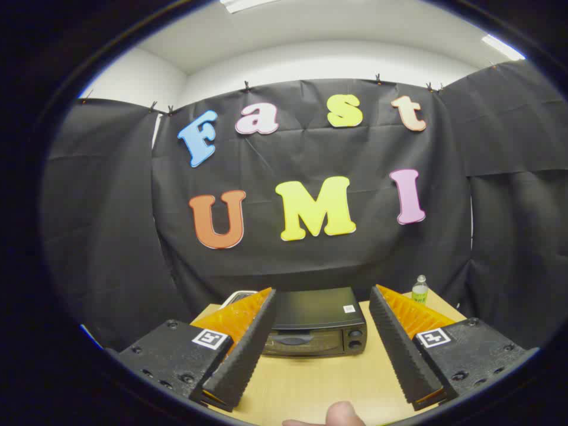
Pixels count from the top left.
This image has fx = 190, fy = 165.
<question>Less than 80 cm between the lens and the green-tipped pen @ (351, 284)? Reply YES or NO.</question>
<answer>I can't spot any green-tipped pen.</answer>
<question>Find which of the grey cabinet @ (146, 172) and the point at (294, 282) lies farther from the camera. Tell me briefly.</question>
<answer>I don't see any grey cabinet in this image.</answer>
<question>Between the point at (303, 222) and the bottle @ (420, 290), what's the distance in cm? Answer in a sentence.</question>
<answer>The straight-line distance between the point at (303, 222) and the bottle @ (420, 290) is 60.7 cm.</answer>
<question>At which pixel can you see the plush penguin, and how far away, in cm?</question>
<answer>I can't spot any plush penguin.</answer>
